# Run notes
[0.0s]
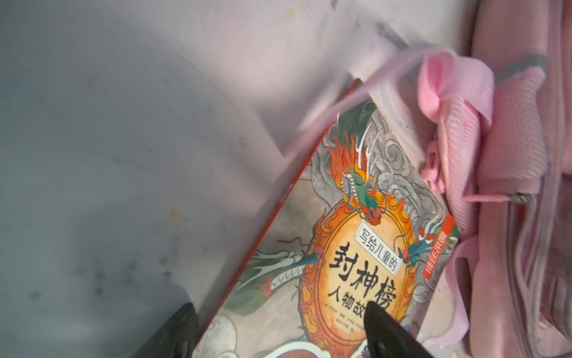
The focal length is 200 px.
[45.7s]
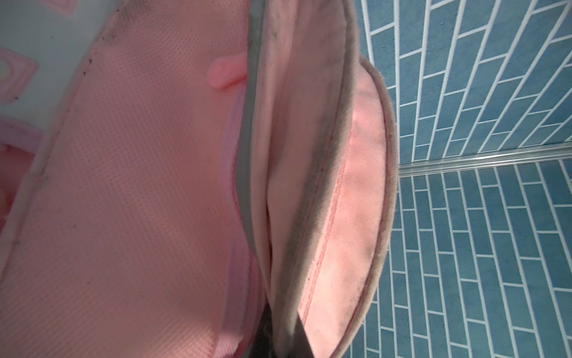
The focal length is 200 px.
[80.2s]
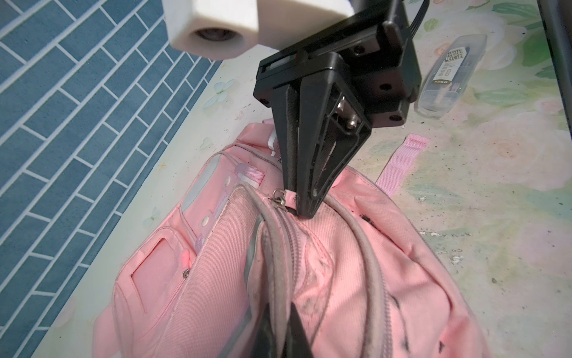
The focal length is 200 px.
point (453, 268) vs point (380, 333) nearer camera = point (380, 333)
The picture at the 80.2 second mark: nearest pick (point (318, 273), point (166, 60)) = point (318, 273)
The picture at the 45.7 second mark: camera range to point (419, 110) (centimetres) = 47.7
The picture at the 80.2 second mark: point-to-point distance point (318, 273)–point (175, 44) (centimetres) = 12.0
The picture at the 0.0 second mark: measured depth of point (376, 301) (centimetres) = 13.9
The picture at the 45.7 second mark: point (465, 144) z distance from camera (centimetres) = 57.3
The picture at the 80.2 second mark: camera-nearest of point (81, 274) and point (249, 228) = point (249, 228)
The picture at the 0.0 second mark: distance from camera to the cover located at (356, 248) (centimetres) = 12.9
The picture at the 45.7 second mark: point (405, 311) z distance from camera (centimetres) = 59.8
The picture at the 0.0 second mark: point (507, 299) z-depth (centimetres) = 17.0
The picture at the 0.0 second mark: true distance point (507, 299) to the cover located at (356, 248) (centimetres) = 15.9
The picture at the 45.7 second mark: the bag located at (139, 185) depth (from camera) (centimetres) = 9.7
